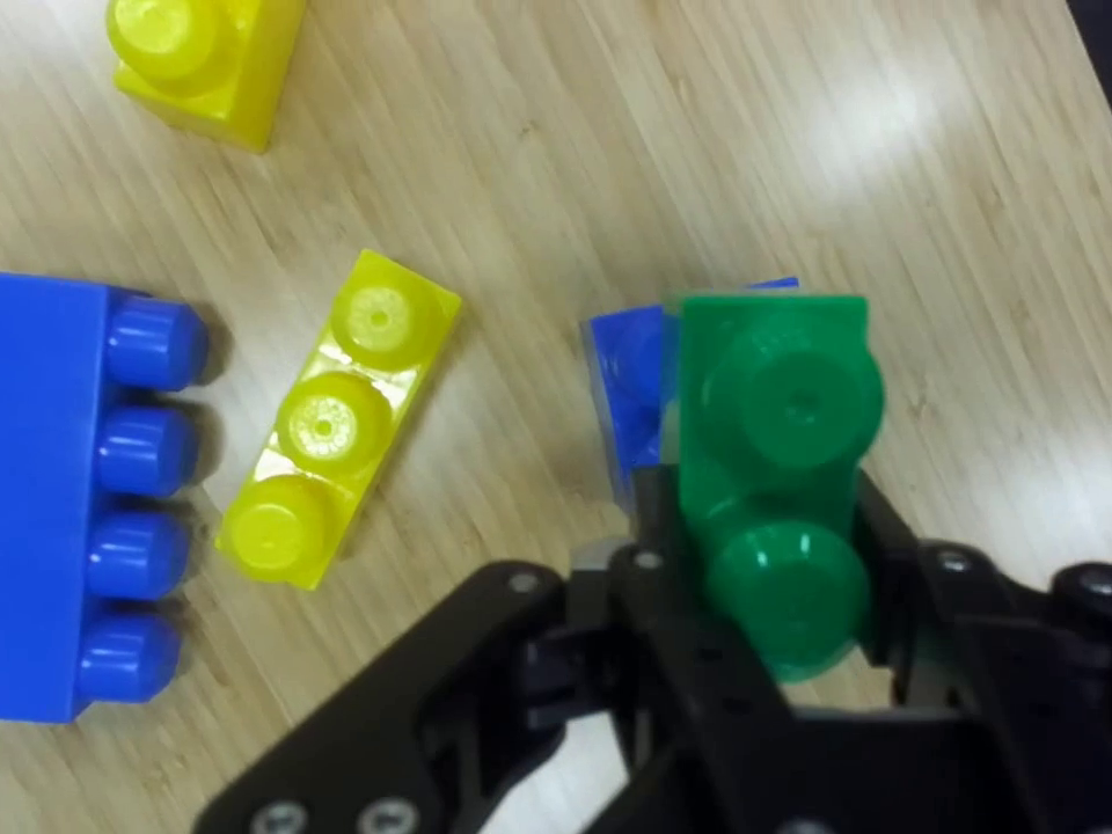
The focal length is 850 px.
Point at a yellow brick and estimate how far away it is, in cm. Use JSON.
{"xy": [203, 50], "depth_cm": 21.5}
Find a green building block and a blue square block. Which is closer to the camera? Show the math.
Green building block: at (780, 389), depth ≈ 12.8 cm
Blue square block: at (626, 334), depth ≈ 23.8 cm
Comparison: 12.8 < 23.8
Answer: green building block
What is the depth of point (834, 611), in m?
0.133
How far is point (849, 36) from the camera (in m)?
0.285
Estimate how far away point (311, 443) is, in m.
0.220
